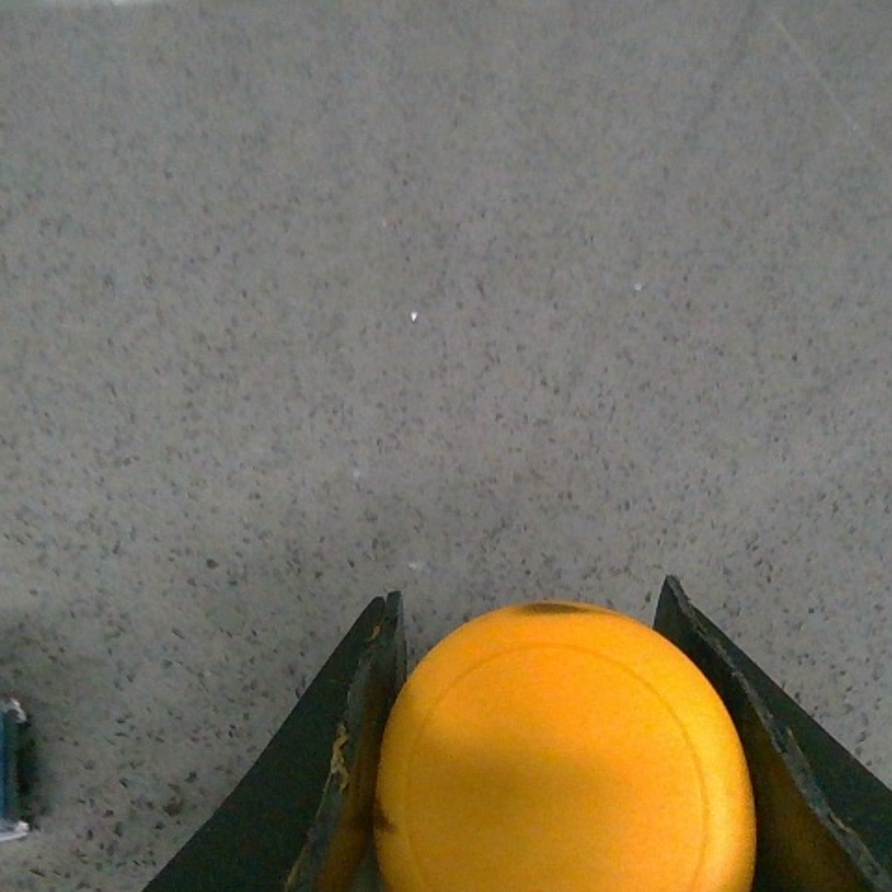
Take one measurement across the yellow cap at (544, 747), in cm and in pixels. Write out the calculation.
Actual size: about 3.6 cm
Opposite edges: (383, 747), (740, 747)
Size in pixels = 740 - 383 = 357 px
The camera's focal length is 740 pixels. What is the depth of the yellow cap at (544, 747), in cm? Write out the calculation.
Distance = focal length * actual size / size in pixels = 740 * 3.6 / 357 = 7.5 cm
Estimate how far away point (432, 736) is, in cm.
7.5
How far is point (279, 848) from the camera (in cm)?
6.0
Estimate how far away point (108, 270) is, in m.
0.262
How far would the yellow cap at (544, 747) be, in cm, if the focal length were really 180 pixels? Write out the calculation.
Distance = focal length * actual size / size in pixels = 180 * 3.6 / 357 = 1.8 cm
